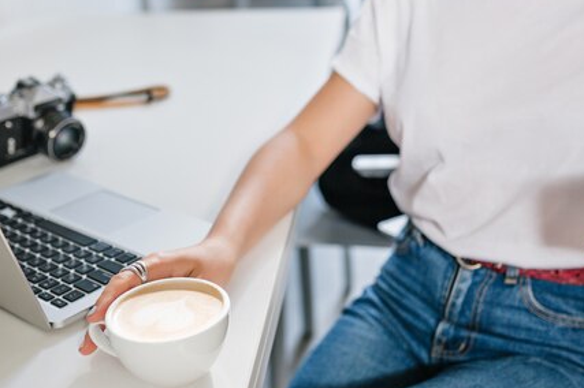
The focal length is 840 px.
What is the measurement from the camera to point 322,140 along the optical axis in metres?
0.98

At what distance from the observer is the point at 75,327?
694mm

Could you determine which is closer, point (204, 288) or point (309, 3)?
point (204, 288)

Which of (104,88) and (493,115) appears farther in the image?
(104,88)

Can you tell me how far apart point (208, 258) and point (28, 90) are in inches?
17.2

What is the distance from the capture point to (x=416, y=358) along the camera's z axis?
958 millimetres

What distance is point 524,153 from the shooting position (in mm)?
908

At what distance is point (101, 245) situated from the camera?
784 mm

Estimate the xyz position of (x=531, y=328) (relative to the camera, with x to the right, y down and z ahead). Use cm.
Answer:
(25, 14, 90)

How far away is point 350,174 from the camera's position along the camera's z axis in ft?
4.64

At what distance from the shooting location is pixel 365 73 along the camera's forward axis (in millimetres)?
978

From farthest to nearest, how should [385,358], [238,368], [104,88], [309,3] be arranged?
[309,3] → [104,88] → [385,358] → [238,368]

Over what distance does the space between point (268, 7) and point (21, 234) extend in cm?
295

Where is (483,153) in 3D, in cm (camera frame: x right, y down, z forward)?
(21, -4, 92)

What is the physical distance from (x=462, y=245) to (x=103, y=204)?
0.39 meters

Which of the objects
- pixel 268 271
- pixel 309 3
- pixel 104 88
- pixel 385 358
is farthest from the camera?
pixel 309 3

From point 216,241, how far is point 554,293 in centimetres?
38

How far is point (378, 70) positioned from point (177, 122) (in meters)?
0.33

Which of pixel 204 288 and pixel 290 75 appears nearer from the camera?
pixel 204 288

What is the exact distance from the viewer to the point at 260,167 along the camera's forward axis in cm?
91

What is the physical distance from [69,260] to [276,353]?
0.88 meters

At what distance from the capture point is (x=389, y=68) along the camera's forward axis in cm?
99

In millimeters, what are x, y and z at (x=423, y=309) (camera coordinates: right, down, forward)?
(149, 131, 963)
